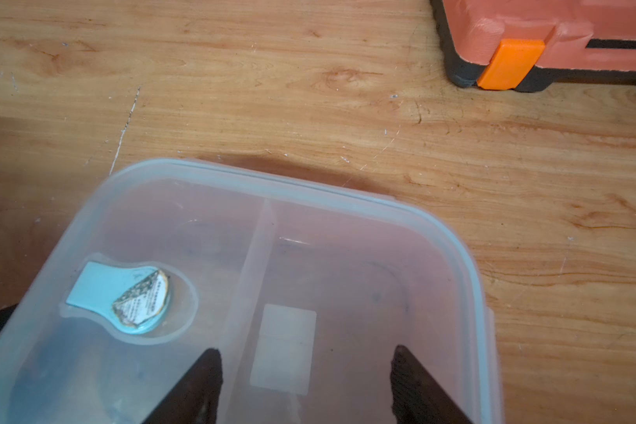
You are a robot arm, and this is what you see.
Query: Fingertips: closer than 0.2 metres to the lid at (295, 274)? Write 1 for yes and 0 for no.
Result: 1
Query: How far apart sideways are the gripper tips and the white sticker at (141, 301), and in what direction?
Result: Left by 0.107 metres
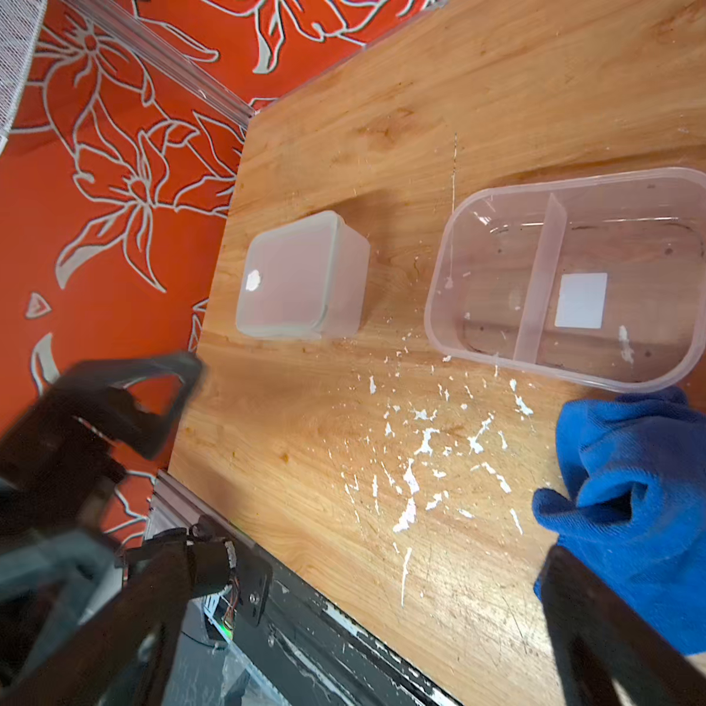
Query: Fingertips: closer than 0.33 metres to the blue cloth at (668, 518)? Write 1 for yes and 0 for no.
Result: 1
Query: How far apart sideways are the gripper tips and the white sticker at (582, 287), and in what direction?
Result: Right by 0.183 metres
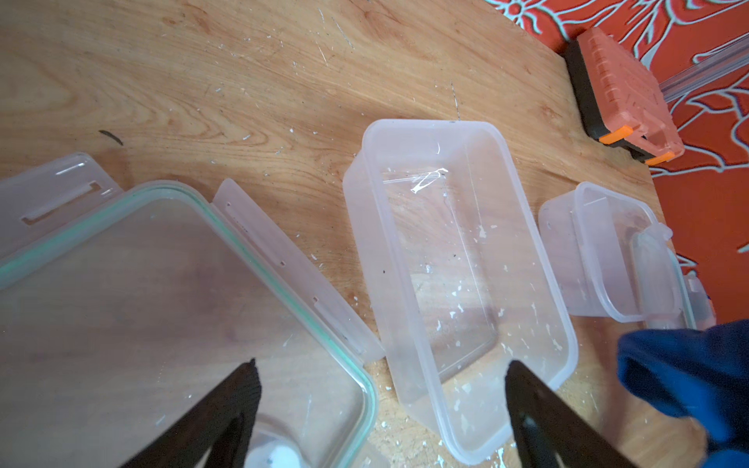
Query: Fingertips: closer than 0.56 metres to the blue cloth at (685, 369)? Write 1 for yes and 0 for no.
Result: 1
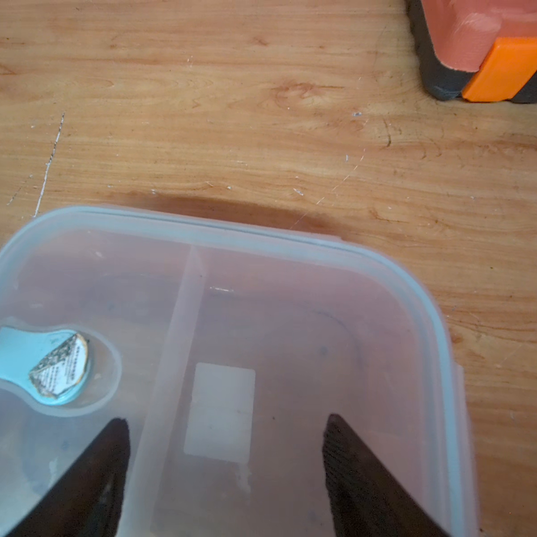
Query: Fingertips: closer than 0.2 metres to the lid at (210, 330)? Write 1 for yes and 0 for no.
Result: 1
